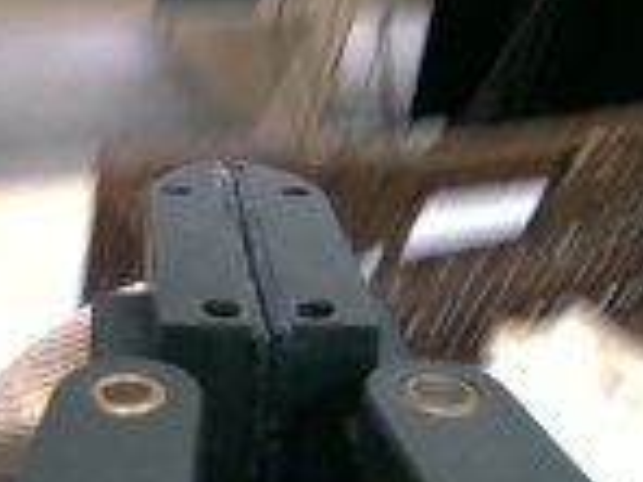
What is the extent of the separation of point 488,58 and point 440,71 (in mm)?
88

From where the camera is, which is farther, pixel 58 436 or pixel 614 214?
pixel 614 214

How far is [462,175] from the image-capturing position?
41.6 centimetres

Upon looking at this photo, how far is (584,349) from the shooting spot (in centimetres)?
44.5

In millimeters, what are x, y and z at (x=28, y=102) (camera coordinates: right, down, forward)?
(-642, -305, 1987)

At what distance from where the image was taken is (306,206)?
11.1cm

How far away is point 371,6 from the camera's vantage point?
6.215 feet

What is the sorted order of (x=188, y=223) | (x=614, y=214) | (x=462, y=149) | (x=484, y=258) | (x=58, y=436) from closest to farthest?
(x=58, y=436), (x=188, y=223), (x=462, y=149), (x=484, y=258), (x=614, y=214)

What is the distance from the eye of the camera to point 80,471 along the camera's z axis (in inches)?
2.47

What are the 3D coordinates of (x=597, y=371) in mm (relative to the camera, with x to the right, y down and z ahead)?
(114, 55, 437)

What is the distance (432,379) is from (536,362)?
387 mm

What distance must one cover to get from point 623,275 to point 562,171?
0.093m

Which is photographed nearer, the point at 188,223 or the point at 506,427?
the point at 506,427

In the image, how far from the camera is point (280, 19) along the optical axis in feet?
5.897

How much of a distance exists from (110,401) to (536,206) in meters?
0.399

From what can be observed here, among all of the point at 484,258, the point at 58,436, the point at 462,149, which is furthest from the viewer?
the point at 484,258

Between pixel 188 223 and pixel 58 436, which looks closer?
pixel 58 436

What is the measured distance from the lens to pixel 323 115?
200.0 cm

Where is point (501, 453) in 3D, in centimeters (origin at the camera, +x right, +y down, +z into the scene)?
(1.2, 1.5, 7.0)

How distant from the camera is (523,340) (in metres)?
0.475

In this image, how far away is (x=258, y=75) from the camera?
6.642 ft

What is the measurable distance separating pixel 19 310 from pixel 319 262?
365 mm
